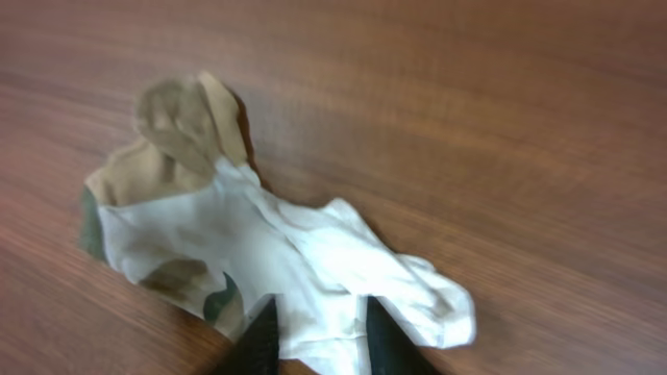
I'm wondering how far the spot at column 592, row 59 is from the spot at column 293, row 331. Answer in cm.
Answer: around 27.1 cm
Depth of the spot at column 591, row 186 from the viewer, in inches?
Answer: around 8.3 in
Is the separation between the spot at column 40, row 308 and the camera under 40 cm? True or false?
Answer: true
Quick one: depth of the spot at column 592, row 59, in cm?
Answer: around 23.1 cm
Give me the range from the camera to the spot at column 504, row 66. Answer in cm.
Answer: around 24.2 cm
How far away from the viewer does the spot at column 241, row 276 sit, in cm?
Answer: around 23.2 cm
